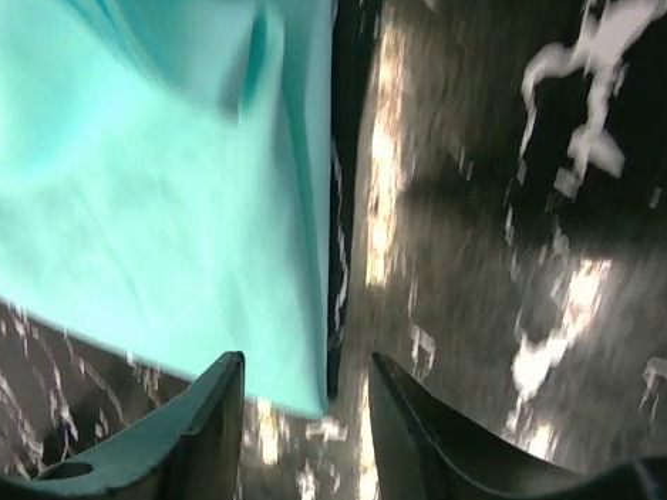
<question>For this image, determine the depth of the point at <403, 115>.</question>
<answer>Somewhere near 6.3 inches.</answer>
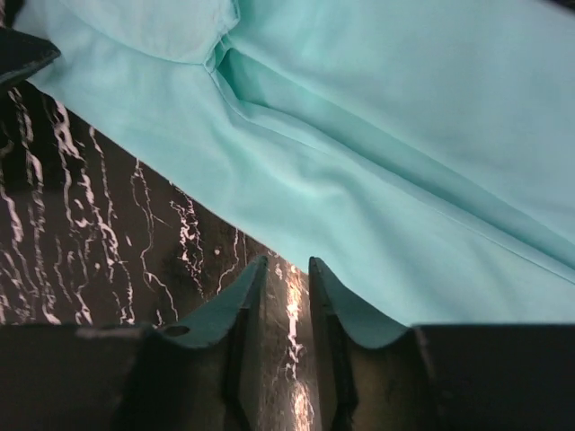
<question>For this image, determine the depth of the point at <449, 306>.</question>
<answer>Somewhere near 10.0 inches.</answer>
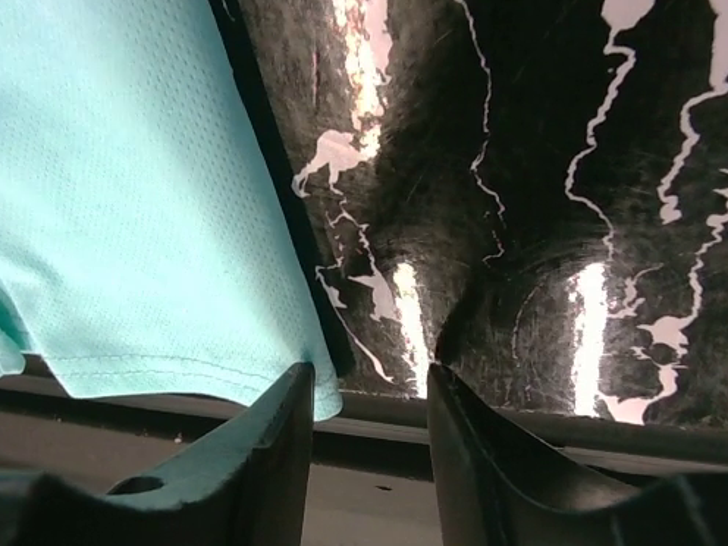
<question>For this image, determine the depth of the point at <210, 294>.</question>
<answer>Somewhere near 5.8 inches.</answer>
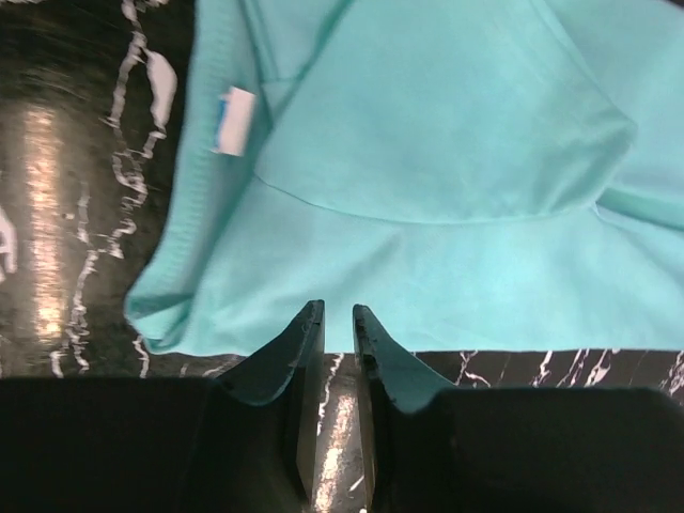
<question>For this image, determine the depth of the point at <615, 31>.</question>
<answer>Somewhere near 8.7 inches.</answer>
